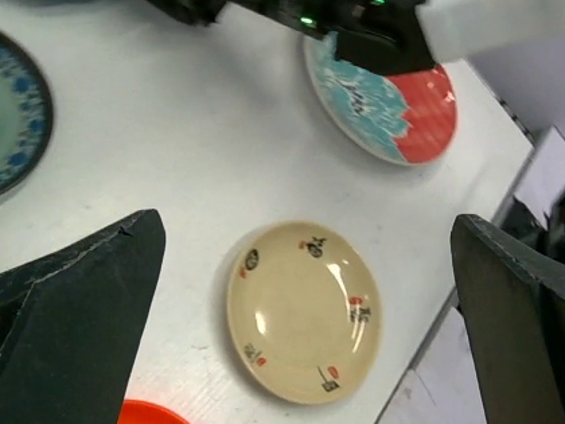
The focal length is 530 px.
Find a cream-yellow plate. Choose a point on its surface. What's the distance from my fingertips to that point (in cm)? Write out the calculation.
Where the fingertips would meet: pixel (304, 225), depth ≈ 14.9 cm
Cream-yellow plate: pixel (302, 300), depth ≈ 45.7 cm
Ahead = object depth - fingertip depth = 45.7 - 14.9 = 30.8 cm
Right of the fingertips ≈ -1.3 cm
Down from the fingertips ≈ 10.0 cm
Distance = √(ahead² + right² + down²) = √(30.8² + (-1.3)² + 10.0²) = 32.4 cm
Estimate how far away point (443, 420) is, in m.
0.491
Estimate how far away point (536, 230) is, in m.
0.666
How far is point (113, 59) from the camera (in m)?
0.449
